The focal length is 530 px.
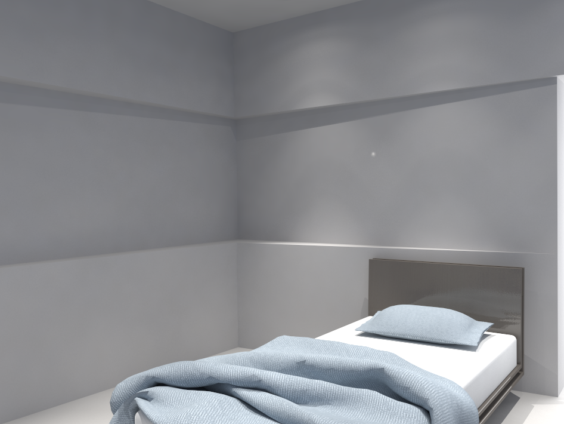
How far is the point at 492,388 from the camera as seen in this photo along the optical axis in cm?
279

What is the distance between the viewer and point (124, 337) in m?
3.67

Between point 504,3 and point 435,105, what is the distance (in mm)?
761

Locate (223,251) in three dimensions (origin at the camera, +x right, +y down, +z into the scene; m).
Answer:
(-0.49, 0.33, 4.41)

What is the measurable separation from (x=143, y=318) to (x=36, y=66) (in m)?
1.82

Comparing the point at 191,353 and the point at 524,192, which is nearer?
the point at 524,192

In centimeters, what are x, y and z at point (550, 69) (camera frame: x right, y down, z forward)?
(166, -88, 328)

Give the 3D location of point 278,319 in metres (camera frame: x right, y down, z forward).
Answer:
(-0.03, 0.88, 4.34)

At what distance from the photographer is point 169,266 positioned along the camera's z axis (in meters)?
3.97

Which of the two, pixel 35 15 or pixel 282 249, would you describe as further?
pixel 282 249

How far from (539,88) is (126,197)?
9.50 feet

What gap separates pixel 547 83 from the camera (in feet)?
10.9

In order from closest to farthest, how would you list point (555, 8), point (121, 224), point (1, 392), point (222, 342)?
point (1, 392) → point (555, 8) → point (121, 224) → point (222, 342)

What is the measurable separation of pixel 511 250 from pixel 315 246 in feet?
4.64

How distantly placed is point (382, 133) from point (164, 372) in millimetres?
2510

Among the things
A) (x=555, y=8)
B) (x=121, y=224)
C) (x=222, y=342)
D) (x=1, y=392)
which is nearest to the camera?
(x=1, y=392)

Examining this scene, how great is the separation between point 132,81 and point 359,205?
1.93m

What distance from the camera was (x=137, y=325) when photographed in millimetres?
3754

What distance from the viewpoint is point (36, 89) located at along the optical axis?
10.9 ft

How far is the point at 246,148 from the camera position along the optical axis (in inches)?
188

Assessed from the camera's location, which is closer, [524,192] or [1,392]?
[1,392]

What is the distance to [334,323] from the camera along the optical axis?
409cm

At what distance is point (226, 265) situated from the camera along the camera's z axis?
444 cm
